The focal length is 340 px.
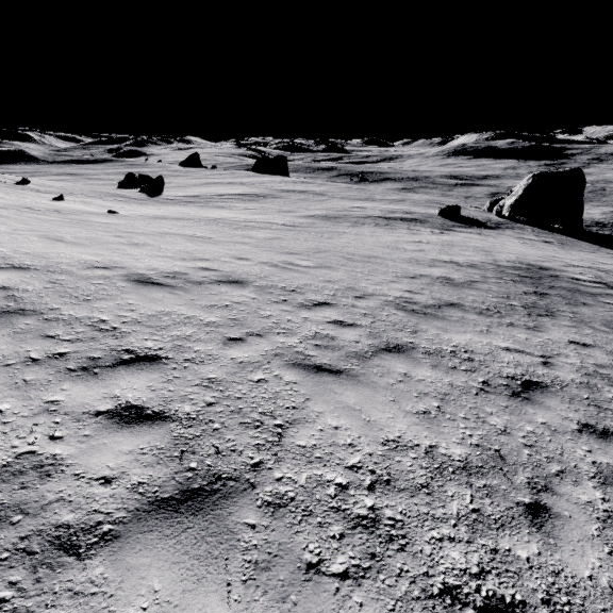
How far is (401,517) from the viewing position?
9.64 ft

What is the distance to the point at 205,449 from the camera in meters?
3.20

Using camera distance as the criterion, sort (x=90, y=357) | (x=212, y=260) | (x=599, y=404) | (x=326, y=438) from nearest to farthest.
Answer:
(x=326, y=438) < (x=90, y=357) < (x=599, y=404) < (x=212, y=260)

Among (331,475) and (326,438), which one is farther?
(326,438)

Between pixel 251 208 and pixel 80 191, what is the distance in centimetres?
1609

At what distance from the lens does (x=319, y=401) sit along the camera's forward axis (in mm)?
4214

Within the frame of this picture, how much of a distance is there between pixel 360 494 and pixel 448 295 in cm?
859

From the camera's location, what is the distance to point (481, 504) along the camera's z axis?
3238mm

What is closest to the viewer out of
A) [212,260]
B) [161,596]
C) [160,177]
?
[161,596]

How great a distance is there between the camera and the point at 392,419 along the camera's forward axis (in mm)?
4159

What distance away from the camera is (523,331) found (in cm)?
820

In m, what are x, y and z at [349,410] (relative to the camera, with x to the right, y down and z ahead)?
(0.53, 1.25, 4.17)

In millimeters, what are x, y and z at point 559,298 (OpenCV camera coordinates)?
(8890, -303, 11755)

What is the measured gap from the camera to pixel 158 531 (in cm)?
246

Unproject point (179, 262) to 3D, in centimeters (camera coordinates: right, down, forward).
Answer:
(-335, -119, 906)

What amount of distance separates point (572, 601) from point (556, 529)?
2.22 ft

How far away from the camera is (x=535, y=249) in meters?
22.4

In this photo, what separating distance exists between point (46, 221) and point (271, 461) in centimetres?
1264

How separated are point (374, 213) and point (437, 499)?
1226 inches

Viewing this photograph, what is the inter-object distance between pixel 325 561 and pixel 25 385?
3.31m

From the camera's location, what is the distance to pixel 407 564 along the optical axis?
102 inches

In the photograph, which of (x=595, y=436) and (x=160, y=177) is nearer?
(x=595, y=436)

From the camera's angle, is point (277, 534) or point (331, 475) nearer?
point (277, 534)
